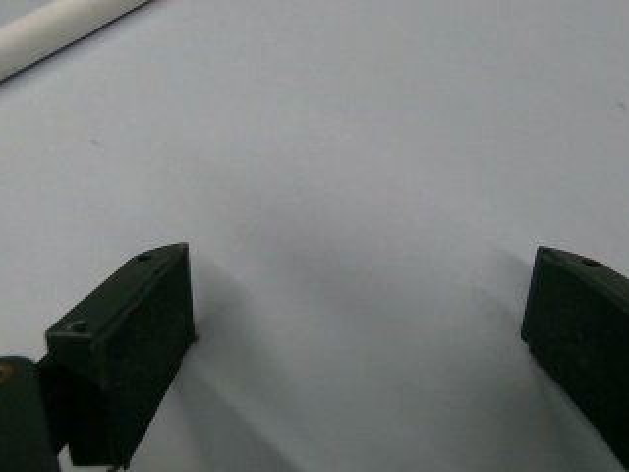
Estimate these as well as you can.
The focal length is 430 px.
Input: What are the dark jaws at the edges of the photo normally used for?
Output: Grasping and holding objects
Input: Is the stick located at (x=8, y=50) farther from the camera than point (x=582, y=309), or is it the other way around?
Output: The stick located at (x=8, y=50)
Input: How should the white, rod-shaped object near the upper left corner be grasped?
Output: It should be grasped gently across its narrow width so that it does not roll away.
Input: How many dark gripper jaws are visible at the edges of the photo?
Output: There are two dark gripper jaws visible.
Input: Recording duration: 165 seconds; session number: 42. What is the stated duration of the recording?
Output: The stated duration of the recording is 165 seconds.
